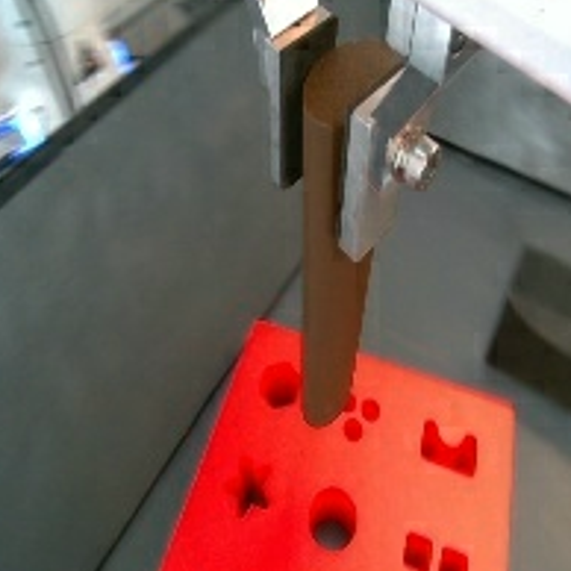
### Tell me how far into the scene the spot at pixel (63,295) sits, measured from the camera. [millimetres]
375mm.

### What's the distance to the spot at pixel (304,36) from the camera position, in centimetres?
13.1cm.

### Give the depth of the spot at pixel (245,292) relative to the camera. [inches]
18.7in.

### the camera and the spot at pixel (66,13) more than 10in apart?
Yes.

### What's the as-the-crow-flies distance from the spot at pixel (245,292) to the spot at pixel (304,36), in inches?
13.9in.

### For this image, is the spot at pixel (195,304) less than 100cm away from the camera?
Yes.

